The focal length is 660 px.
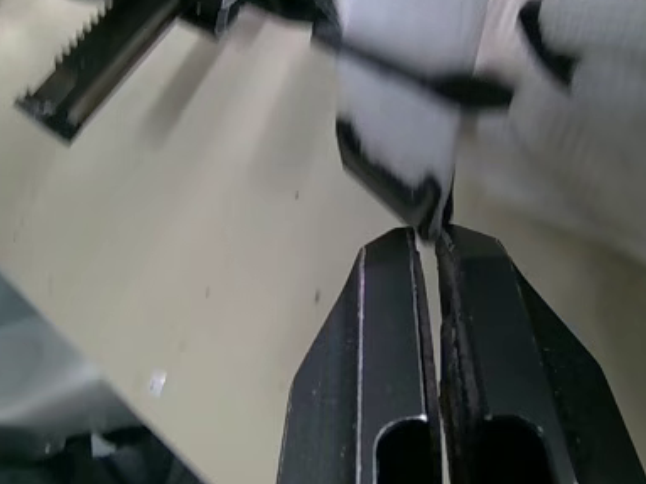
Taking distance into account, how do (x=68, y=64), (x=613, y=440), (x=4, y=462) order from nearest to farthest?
1. (x=613, y=440)
2. (x=68, y=64)
3. (x=4, y=462)

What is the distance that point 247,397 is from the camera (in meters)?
0.153

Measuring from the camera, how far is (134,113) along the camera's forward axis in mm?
200

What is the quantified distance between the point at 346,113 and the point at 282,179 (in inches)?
2.66

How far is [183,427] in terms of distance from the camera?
0.525 ft

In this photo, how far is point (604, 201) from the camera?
0.292 ft

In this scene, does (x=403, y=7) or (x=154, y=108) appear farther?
(x=154, y=108)

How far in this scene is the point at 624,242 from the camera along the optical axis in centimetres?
9.5

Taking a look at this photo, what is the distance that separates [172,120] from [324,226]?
0.211 ft

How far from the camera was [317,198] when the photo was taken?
0.157 meters

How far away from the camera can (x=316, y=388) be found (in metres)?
0.070

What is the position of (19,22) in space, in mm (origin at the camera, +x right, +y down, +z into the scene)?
(-113, -82, 249)

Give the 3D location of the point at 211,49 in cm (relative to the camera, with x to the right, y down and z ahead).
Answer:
(-3.2, -5.5, 18.9)

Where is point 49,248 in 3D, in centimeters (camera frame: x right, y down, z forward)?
(-8.1, 0.2, 20.4)

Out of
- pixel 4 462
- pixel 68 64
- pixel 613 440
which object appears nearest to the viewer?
pixel 613 440

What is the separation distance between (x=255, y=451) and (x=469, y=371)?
0.091 metres

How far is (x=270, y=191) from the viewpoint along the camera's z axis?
0.165 meters

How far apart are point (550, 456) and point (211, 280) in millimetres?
119

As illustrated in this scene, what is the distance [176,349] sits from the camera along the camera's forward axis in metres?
0.168

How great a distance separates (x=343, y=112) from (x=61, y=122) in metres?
0.076

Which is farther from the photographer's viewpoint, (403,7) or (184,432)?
(184,432)

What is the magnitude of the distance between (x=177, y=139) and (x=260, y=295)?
5.7cm
